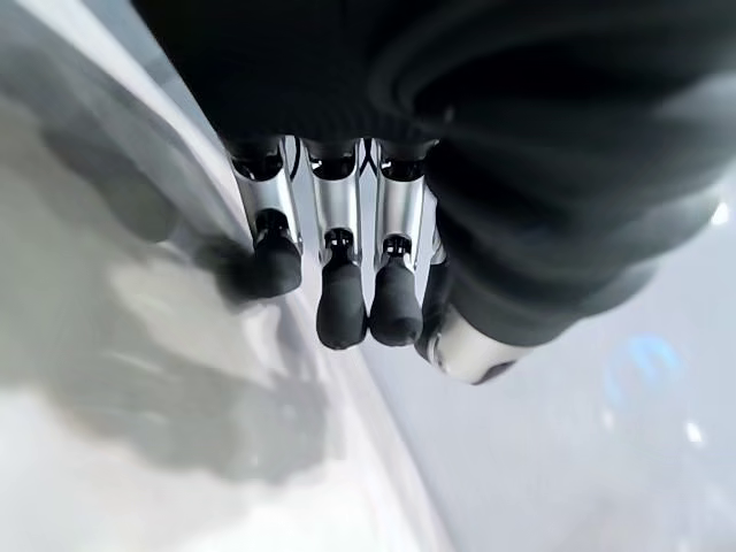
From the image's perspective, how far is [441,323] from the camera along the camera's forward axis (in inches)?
4.05

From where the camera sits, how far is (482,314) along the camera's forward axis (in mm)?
80

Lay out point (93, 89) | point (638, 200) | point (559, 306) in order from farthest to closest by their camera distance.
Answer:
point (93, 89) > point (559, 306) > point (638, 200)

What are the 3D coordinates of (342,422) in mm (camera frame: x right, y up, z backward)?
(-11, -42, -121)

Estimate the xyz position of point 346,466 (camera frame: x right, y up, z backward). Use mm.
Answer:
(-8, -50, -105)

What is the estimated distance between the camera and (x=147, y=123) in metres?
0.114

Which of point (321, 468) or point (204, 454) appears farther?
point (321, 468)

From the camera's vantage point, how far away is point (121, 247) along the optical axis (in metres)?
0.068

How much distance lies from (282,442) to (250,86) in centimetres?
7.2

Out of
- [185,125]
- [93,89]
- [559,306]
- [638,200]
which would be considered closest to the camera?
[638,200]

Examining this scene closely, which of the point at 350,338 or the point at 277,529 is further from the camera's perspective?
the point at 350,338

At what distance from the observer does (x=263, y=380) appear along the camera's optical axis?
3.47 inches

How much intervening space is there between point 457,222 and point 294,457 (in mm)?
62

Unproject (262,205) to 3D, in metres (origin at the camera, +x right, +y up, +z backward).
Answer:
(-0.037, 0.030, -0.118)

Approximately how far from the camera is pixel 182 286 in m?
0.079

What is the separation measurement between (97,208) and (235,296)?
39mm

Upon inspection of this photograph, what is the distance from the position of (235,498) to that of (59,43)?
0.396ft

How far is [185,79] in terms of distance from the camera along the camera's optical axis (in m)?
0.066

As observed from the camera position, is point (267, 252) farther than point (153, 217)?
Yes

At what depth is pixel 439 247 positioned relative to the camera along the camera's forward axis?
0.328 ft

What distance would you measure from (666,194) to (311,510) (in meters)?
0.084

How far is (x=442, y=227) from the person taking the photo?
2.80 inches

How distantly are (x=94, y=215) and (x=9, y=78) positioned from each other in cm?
3.1
